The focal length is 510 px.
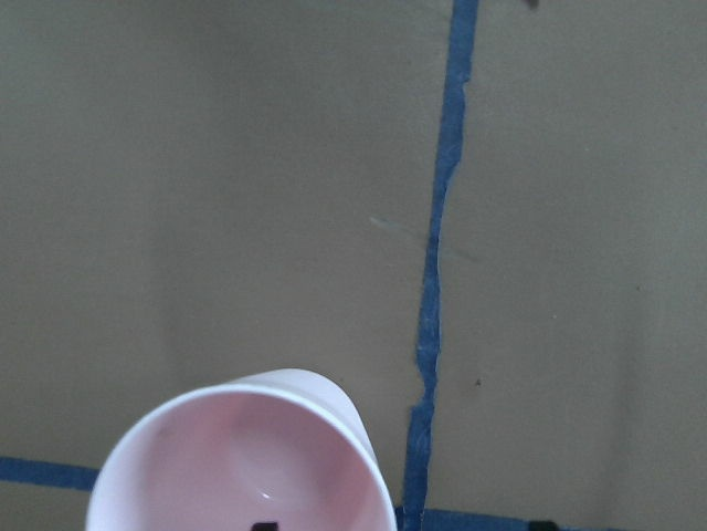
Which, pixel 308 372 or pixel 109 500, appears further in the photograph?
pixel 308 372

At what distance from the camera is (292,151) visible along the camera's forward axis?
21.2 cm

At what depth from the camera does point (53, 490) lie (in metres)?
0.21

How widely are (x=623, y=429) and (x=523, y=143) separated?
122 millimetres

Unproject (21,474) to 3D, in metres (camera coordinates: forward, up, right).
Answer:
(0.212, -0.088, -0.139)

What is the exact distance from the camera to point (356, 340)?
0.21m

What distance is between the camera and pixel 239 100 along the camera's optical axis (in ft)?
0.70

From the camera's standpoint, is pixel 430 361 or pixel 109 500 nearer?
pixel 109 500

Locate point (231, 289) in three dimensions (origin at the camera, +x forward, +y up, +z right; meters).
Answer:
(0.211, -0.010, -0.051)

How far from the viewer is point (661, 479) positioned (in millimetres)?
202

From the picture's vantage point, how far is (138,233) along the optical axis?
213 millimetres

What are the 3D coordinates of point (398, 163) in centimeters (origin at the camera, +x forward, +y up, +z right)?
(21.0, 4.1, 1.8)

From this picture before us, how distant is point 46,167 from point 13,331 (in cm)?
7.0

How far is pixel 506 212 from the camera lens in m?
0.21

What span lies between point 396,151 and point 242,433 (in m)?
0.13

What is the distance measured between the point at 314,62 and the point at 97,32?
0.307 ft

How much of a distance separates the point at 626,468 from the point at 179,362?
185 millimetres

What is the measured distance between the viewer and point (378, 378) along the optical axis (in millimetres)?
208

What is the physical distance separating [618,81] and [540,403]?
134mm

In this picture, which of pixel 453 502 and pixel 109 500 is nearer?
pixel 109 500

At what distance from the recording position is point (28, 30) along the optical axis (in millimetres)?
218
